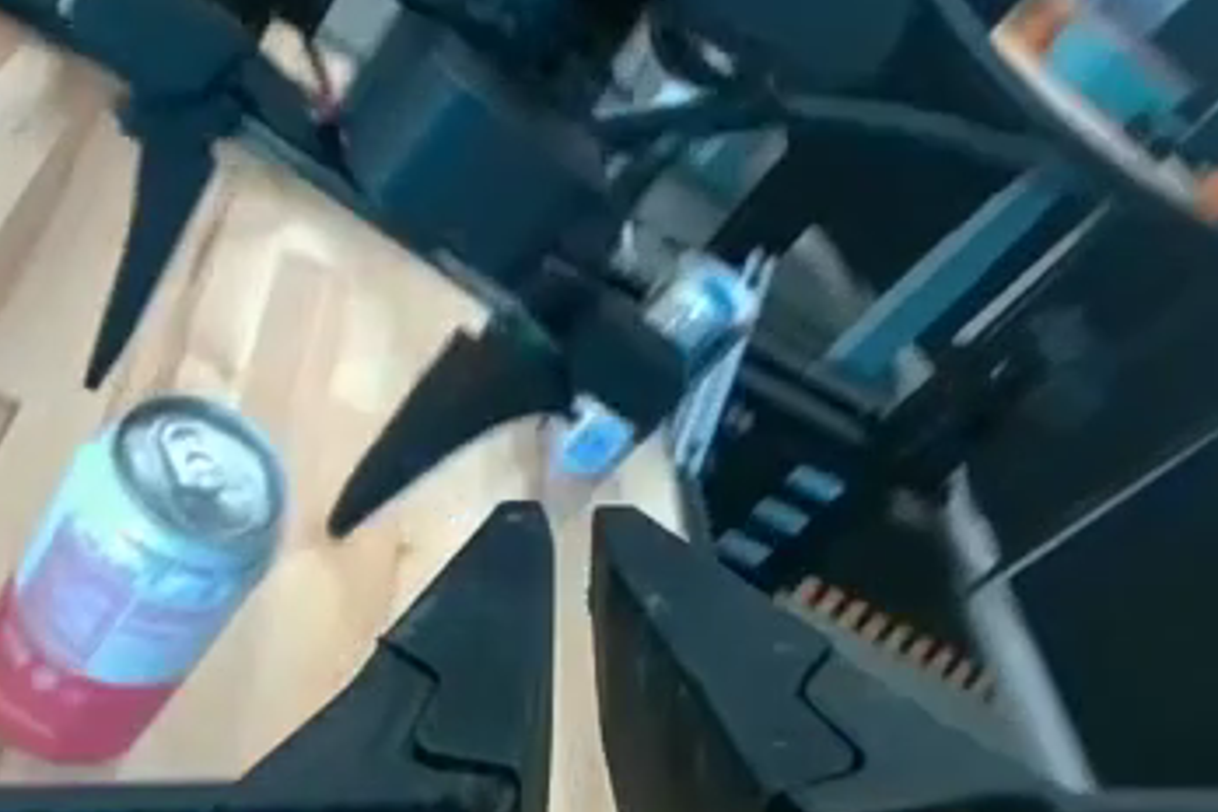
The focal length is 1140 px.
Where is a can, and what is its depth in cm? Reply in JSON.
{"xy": [152, 554], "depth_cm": 30.6}
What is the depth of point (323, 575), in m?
0.489
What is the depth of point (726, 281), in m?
0.597
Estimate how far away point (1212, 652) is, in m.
2.240
